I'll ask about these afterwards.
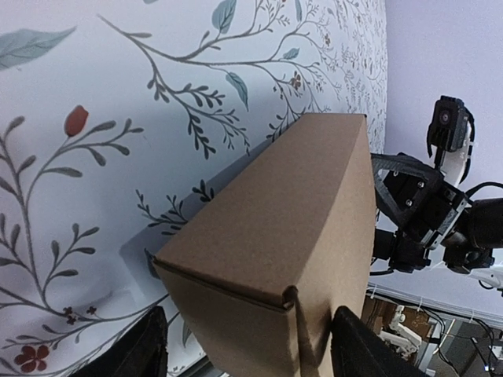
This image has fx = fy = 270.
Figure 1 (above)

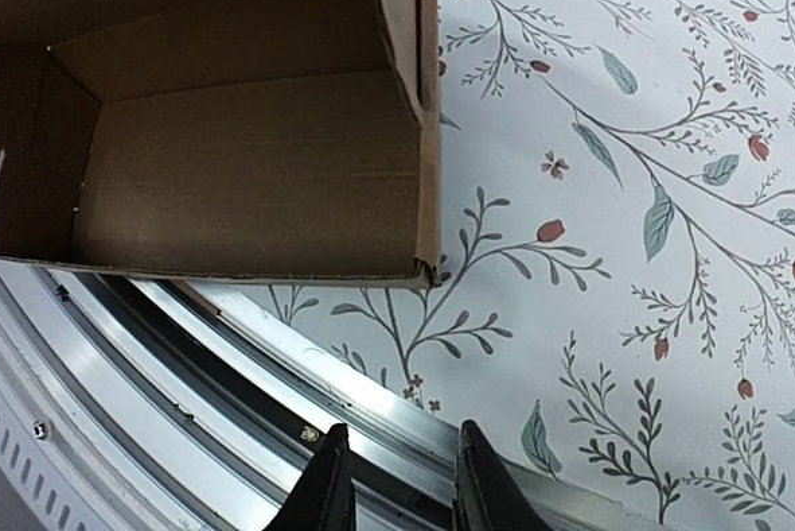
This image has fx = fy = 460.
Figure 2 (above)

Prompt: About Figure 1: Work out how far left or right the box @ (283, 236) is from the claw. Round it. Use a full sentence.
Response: The sideways correction needed to align the end effector with the box @ (283, 236) is 1 centimeter to the right.

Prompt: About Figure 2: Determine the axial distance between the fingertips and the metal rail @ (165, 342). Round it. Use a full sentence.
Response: The axial distance from the jaws to the metal rail @ (165, 342) is 7 centimeters.

